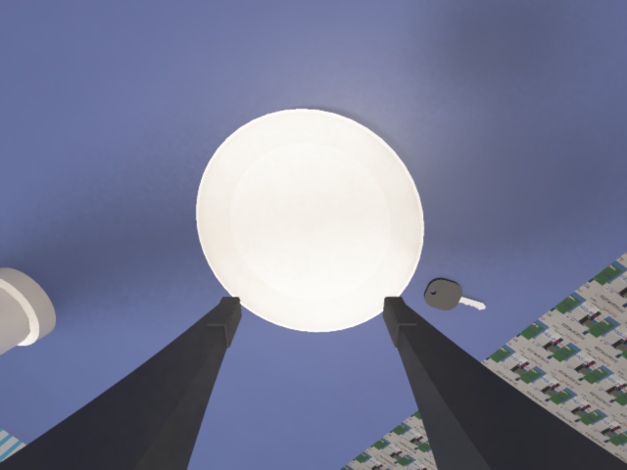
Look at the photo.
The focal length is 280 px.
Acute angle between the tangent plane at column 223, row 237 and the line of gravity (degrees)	54
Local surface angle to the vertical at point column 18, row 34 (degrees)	90
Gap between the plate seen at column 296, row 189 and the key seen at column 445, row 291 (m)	0.024
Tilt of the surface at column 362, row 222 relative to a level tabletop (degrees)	0
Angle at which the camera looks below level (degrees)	68
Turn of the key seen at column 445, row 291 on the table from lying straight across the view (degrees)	13
